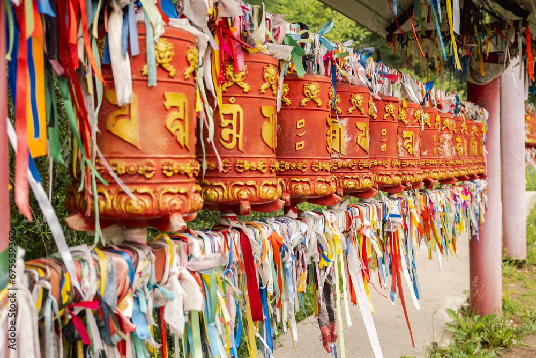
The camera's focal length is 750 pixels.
Work out how far the red ribbon at 22,120 is from the camera's viewpoint.
1.82 m.

Work out how far the gold floral ornament at 128,168 is from the camera's viewpoint.
1.98 m.

Work out how far the green ribbon at 75,124 is from the camera's viewpoint.
1.90 m.

